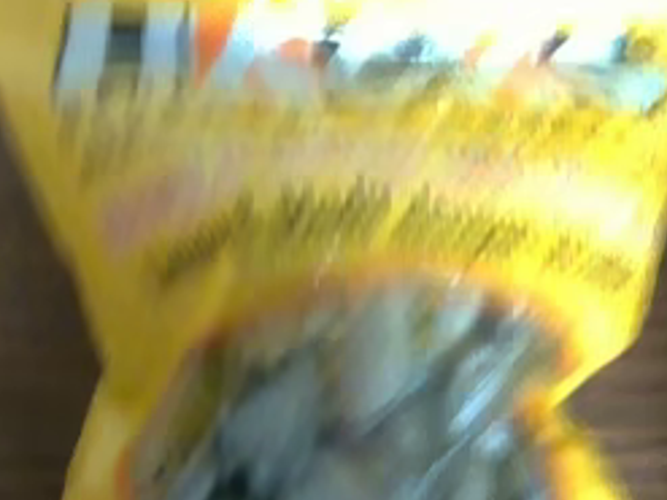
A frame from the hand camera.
Prompt: From this vantage point, how far off is point column 571, row 28?
(a) 8.0 inches
(b) 4.5 inches
Response: b

Prompt: Can you tell how far point column 392, row 301 is from the camera?
(a) 4.1 inches
(b) 2.0 inches
Response: a

Prompt: What's the range from the camera to point column 644, row 463?
(a) 12.9 inches
(b) 26.7 inches
(c) 3.1 inches
(d) 6.3 inches
Response: d

Prompt: What is the distance between the camera and point column 238, row 114?
(a) 4.3 inches
(b) 3.1 inches
Response: a

Prompt: Can you measure point column 571, row 28 to point column 392, row 301?
(a) 1.7 inches
(b) 0.8 inches
(c) 0.4 inches
Response: a

Prompt: How far off is point column 452, row 39 from whoever took this picture?
(a) 1.1 inches
(b) 2.3 inches
(c) 9.1 inches
(d) 4.5 inches
Response: d

Prompt: How far away from the viewer does point column 252, row 201 sit?
(a) 0.4 inches
(b) 4.2 inches
(c) 0.9 inches
(d) 1.9 inches
Response: b

